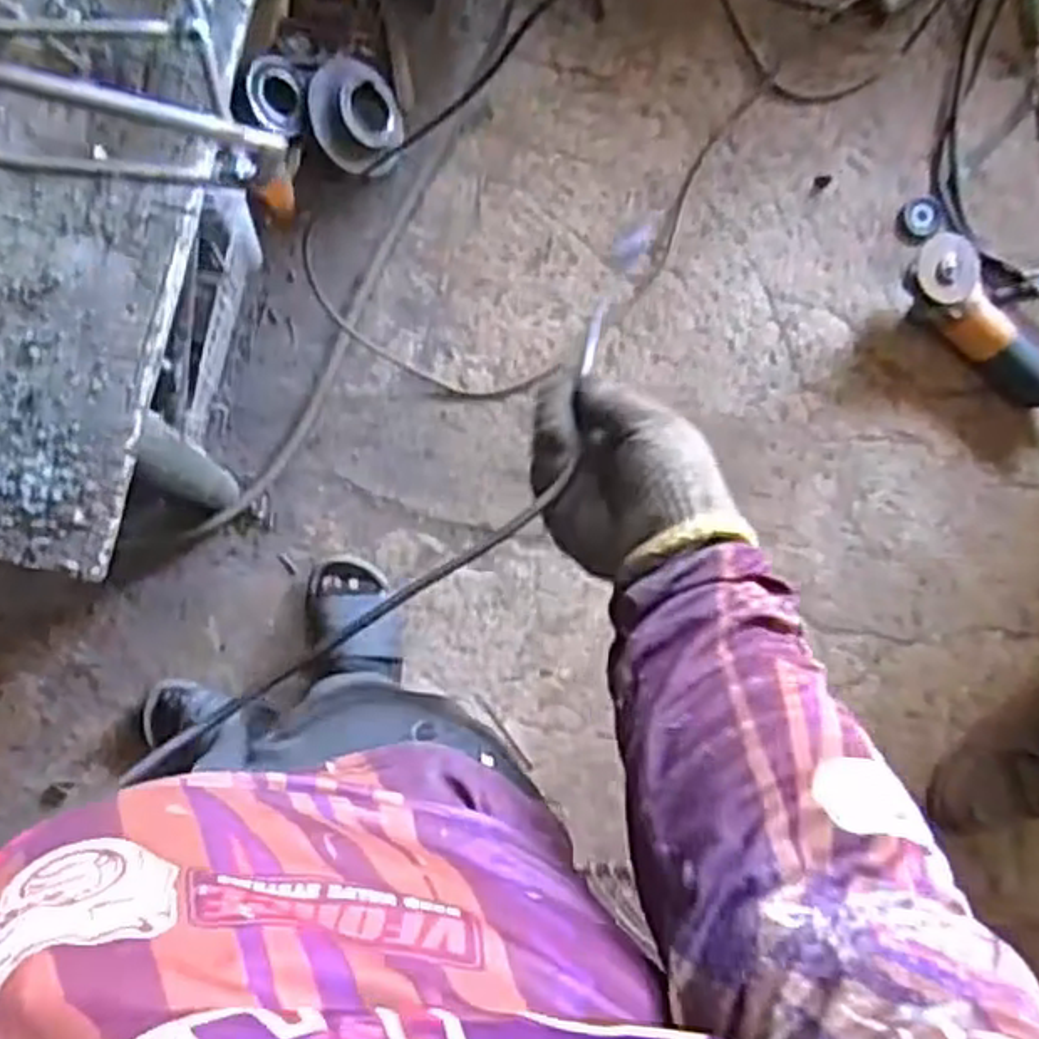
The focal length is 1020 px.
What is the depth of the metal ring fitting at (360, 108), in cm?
124.3
